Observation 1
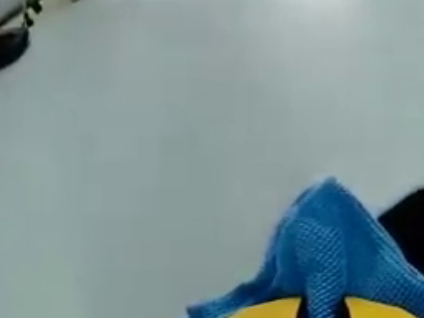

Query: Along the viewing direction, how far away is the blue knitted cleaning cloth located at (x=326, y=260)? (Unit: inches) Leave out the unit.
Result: 4.4
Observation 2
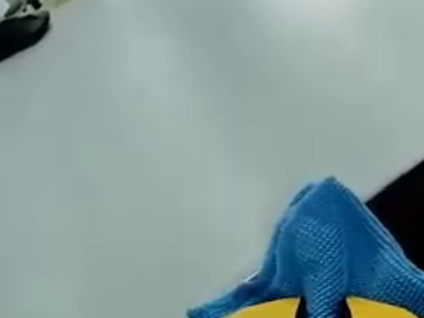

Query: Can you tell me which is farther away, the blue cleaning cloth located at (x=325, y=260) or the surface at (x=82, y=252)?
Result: surface at (x=82, y=252)
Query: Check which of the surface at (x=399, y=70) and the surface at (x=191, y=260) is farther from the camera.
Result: surface at (x=399, y=70)
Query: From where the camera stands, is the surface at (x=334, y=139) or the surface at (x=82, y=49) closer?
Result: surface at (x=334, y=139)
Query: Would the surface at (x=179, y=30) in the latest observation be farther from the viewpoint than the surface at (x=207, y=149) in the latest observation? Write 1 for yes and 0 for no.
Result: 1
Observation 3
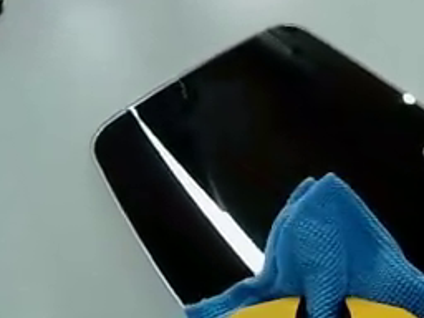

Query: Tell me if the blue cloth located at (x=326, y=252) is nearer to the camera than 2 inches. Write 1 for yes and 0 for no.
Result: 0
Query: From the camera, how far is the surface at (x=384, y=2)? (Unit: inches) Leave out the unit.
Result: 9.8
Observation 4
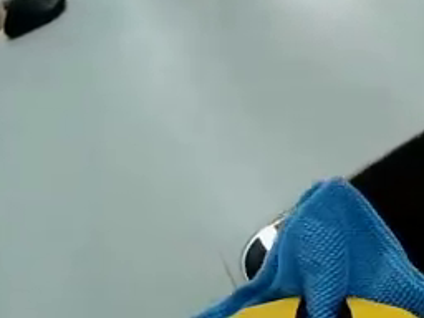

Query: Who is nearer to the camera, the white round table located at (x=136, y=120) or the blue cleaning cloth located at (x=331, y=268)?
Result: blue cleaning cloth
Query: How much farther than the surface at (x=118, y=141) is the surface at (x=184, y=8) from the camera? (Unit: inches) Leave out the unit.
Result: 3.5
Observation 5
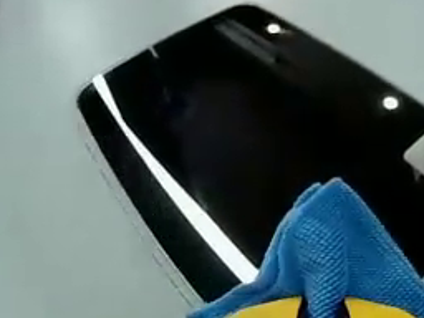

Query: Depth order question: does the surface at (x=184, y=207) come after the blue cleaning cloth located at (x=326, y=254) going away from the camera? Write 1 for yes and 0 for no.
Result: 1
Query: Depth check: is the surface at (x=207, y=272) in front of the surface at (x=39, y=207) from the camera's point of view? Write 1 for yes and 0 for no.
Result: 1
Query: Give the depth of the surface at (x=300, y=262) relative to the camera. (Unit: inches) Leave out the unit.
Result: 4.6
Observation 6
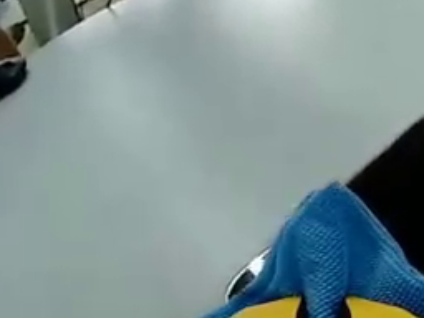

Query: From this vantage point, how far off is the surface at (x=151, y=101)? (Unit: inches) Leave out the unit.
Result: 10.8
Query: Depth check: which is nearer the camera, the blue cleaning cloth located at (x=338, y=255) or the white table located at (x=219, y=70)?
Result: blue cleaning cloth
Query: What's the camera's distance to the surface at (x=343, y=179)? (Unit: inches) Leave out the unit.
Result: 6.9
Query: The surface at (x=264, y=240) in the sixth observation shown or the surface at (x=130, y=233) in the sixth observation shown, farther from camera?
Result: surface at (x=130, y=233) in the sixth observation shown
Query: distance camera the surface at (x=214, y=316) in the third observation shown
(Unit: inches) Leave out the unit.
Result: 4.9
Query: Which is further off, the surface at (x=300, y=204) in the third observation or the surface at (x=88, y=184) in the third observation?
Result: surface at (x=88, y=184) in the third observation
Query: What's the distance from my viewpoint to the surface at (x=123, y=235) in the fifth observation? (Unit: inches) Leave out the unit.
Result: 7.0
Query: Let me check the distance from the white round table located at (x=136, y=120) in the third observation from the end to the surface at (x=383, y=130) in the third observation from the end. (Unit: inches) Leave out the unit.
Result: 6.1
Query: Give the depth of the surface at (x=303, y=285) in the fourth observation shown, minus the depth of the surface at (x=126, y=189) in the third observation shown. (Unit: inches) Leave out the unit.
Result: -2.9
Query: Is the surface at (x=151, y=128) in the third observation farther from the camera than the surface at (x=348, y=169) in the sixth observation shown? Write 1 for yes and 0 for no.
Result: 1
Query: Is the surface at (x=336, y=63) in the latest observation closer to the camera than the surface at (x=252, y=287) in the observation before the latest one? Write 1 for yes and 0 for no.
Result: 0
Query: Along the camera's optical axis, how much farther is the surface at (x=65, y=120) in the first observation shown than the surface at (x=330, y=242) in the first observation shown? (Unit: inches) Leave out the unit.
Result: 5.8
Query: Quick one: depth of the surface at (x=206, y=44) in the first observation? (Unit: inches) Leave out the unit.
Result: 11.1
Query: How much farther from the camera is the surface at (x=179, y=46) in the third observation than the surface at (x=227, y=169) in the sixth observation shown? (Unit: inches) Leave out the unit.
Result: 2.1
